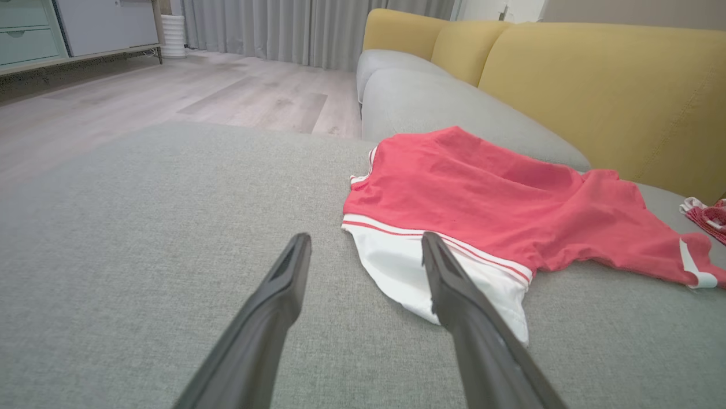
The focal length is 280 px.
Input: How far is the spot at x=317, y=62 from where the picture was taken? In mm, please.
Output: Roughly 3433 millimeters from the viewpoint.
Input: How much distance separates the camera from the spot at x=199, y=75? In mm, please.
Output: About 2261 millimeters.
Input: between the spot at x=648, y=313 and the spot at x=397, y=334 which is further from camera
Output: The more distant is the spot at x=648, y=313.
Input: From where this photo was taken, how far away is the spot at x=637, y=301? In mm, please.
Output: Close to 226 millimeters.
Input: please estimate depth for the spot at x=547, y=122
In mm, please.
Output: Somewhere near 964 millimeters.
